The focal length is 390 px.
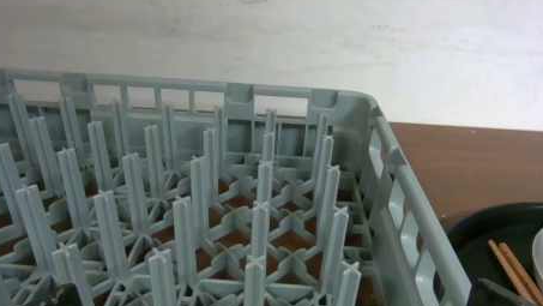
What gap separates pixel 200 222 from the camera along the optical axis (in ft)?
1.095

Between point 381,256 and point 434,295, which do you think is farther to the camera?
point 381,256

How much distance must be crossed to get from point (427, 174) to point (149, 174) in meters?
0.337

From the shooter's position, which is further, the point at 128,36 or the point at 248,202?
the point at 128,36

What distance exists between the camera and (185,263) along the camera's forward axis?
0.283m

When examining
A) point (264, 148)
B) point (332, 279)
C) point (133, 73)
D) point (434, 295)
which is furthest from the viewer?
point (133, 73)

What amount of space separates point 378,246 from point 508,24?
43.4 cm

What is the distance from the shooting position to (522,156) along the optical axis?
1.808 ft

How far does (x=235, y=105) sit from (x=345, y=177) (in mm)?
150

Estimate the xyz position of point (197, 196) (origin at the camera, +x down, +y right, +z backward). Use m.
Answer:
(0.036, -0.061, -0.322)

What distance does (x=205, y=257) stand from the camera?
0.332 m

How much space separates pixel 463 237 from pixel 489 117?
33.7 centimetres

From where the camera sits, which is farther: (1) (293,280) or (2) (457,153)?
(2) (457,153)

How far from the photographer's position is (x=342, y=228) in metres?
0.261

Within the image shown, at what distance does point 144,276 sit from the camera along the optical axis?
0.980ft

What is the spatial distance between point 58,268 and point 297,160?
297 millimetres

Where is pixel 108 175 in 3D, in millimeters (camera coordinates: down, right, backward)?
(23, -162, -388)

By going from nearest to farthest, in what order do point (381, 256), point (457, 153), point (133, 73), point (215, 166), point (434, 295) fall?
point (434, 295), point (381, 256), point (215, 166), point (457, 153), point (133, 73)

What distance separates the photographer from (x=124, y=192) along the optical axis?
0.395 metres

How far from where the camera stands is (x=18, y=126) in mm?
414

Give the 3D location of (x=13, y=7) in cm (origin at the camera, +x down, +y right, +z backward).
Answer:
(-20.8, -37.0, -56.5)

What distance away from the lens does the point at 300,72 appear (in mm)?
598

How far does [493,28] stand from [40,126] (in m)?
0.593
